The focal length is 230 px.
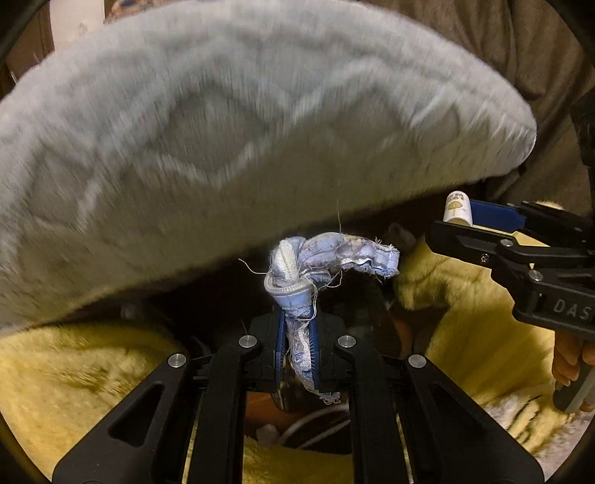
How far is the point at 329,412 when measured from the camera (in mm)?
356

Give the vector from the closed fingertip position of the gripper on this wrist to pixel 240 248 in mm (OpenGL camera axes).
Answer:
(-49, 27, -61)

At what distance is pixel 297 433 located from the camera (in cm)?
31.9

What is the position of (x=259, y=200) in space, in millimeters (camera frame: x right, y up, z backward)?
(-25, 26, -147)

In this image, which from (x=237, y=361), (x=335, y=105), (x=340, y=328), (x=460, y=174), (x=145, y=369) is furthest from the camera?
(x=460, y=174)

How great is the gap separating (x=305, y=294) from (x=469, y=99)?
0.233 meters

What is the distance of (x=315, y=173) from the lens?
0.488ft

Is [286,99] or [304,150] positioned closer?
[286,99]

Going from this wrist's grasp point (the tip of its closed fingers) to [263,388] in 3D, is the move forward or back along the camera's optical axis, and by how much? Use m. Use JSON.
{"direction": "back", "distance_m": 0.065}

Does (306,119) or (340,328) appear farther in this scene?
(306,119)

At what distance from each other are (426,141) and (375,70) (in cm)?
8.4

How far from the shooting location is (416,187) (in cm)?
24.1

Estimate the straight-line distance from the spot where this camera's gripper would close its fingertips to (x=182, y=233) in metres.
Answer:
0.085

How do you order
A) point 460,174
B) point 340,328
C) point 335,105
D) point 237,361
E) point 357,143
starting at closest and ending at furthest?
point 237,361 < point 340,328 < point 335,105 < point 357,143 < point 460,174

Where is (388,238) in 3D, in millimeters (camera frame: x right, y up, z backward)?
(243, 4, -582)

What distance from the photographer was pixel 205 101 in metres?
0.085

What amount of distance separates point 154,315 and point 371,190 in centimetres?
45.4

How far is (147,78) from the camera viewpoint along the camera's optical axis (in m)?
0.067

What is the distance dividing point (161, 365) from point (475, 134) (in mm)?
311

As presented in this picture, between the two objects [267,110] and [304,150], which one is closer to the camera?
[267,110]

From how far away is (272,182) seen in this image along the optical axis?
0.139m

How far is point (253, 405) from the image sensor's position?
393 millimetres

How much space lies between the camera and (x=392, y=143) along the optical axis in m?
0.149

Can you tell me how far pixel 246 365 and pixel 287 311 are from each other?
0.035 m

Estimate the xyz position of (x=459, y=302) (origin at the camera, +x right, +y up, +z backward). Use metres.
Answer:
(0.243, -0.094, -0.272)

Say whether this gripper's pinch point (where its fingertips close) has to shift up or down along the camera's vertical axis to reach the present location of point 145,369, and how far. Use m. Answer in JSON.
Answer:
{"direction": "down", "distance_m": 0.118}

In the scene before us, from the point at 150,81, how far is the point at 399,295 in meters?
0.494
